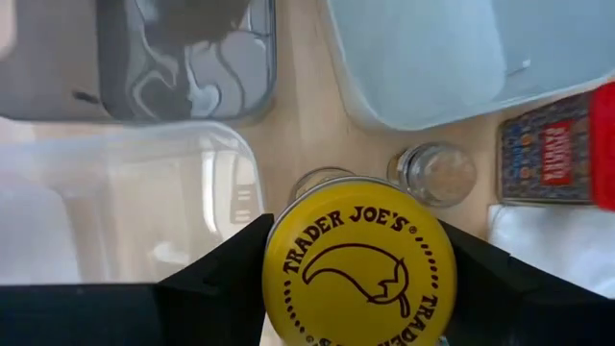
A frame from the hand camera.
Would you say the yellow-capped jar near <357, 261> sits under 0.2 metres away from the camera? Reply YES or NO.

YES

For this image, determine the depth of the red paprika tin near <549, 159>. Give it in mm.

190 millimetres

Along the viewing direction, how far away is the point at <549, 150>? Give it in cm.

19.0 centimetres

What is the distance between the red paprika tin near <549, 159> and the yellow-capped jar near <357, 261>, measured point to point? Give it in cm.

18.3 centimetres

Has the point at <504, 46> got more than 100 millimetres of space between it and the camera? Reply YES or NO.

YES

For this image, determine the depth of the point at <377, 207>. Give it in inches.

2.8 inches

